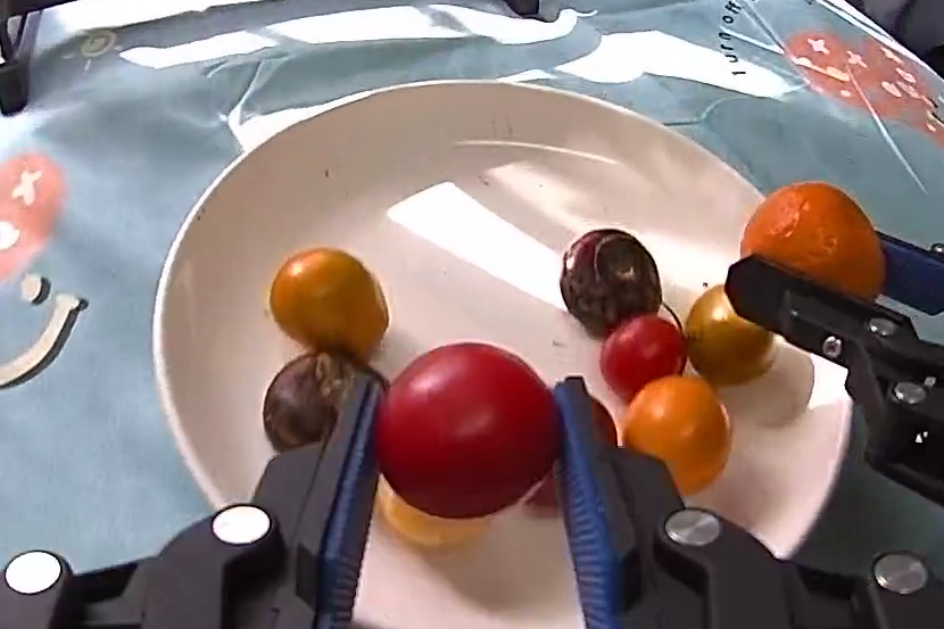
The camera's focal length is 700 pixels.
Q: Which way does the red tomato near (466, 427) slide in the picture if it's pulled away from the big mandarin near (814, 231), right or left?
A: left
Q: If things can only be pushed rightward in the camera's view, which of the red tomato near (466, 427) or the big mandarin near (814, 231) should be pushed to widen the gap between them?
A: the big mandarin
Q: Would an on-camera flash light the big mandarin near (814, 231) less strongly than the red tomato near (466, 427)?
A: yes
